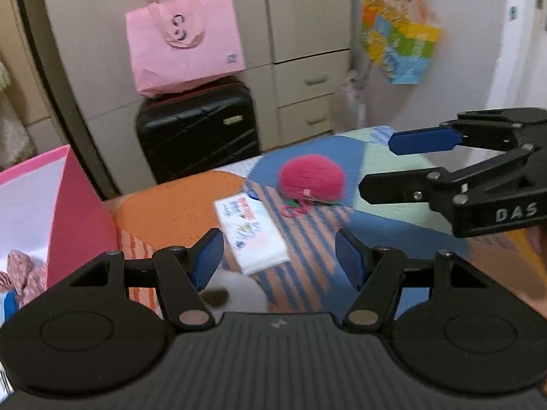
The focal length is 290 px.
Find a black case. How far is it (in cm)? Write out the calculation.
Pixel: (201, 129)
Edges: (140, 145), (254, 113)
Apparent size = √((254 − 140)² + (145 − 113)²) = 118 px
Actual size ≈ 33.6 cm
Distance from the camera = focal length × actual size ÷ apparent size = 290 × 33.6 ÷ 118 = 82.6 cm
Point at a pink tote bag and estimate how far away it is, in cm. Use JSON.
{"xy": [184, 42], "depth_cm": 71.8}
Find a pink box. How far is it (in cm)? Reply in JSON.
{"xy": [40, 208], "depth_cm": 21.4}
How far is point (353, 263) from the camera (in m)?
0.115
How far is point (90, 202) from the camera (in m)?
0.219
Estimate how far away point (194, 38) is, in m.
0.722
